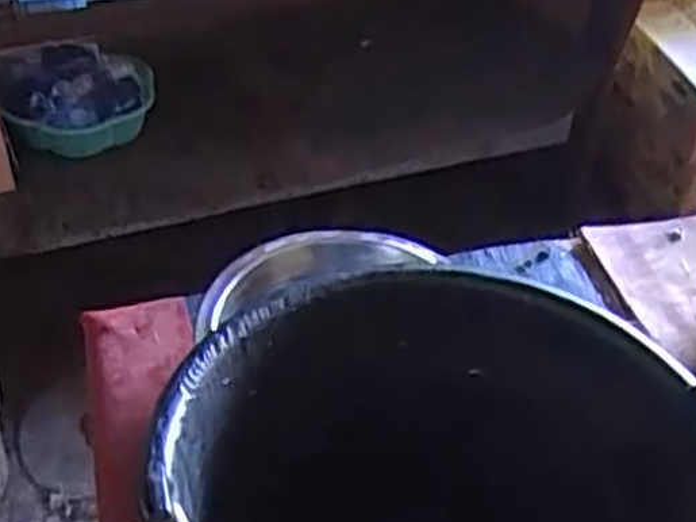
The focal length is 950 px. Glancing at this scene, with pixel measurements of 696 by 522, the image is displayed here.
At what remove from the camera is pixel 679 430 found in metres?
0.494

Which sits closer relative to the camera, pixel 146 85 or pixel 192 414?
pixel 192 414

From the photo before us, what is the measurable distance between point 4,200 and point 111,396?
796mm

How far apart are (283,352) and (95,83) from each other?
3.680 ft

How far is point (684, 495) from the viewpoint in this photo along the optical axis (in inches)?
19.72

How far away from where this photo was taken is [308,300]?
518mm

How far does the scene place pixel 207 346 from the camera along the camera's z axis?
47.2 cm

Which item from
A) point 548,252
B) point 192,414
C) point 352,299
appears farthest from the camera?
point 548,252

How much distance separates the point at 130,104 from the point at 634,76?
3.011 ft

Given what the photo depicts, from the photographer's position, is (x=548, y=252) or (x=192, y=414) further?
(x=548, y=252)

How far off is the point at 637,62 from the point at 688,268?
3.274ft

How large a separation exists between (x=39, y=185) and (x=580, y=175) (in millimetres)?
963

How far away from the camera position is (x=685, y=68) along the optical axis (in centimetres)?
176.1

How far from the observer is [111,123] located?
4.842ft

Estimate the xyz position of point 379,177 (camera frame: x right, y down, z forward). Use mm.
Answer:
(52, -143, 1657)

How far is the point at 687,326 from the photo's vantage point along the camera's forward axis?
2.662 ft

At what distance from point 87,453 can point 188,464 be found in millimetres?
1144

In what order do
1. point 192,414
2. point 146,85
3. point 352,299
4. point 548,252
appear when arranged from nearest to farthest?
point 192,414 → point 352,299 → point 548,252 → point 146,85

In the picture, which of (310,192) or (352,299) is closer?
(352,299)

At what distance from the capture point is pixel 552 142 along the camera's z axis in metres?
1.777

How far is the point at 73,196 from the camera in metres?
1.475

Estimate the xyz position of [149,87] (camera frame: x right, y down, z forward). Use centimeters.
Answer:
(-32.7, -28.4, 155.9)

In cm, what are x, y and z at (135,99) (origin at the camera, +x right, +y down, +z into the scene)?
(-34.6, -26.2, 154.5)
